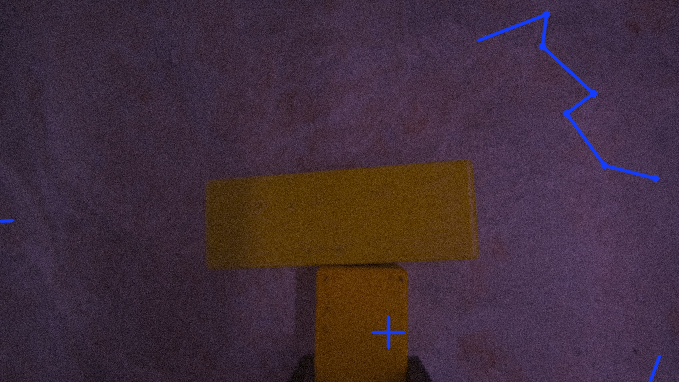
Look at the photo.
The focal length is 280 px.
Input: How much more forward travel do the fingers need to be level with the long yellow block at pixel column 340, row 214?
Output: Around 13 mm
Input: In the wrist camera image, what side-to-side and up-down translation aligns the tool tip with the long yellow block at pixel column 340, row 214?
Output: 7 mm left, then 48 mm up
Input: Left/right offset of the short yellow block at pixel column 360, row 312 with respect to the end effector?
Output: 1 mm left
